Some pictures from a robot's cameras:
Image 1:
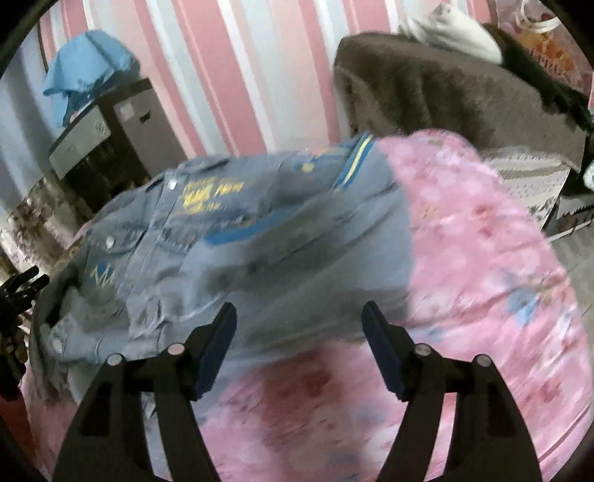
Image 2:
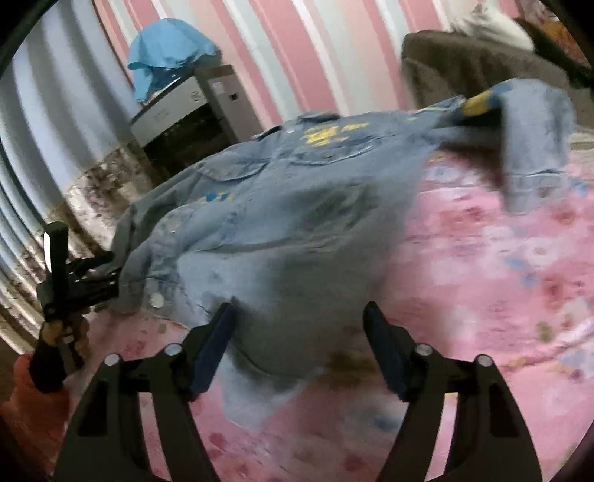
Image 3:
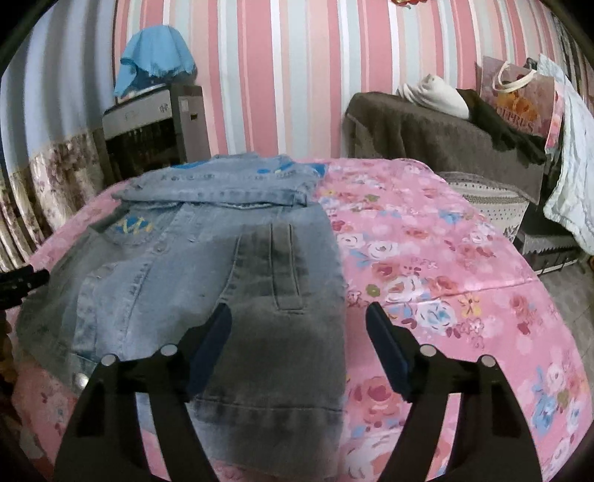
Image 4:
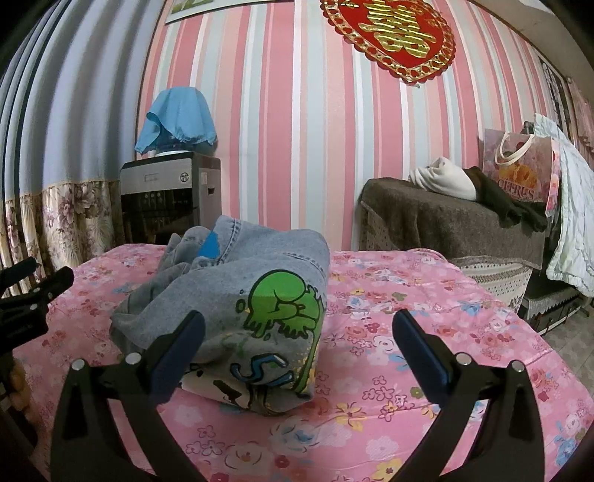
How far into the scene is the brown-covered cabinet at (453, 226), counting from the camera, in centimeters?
53.3 cm
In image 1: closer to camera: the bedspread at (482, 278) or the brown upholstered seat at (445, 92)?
the bedspread
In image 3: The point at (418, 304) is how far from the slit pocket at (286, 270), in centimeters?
11.9 cm
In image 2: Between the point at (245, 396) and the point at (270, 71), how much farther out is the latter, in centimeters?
59.9 cm
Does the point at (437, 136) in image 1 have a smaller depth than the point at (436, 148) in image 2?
no
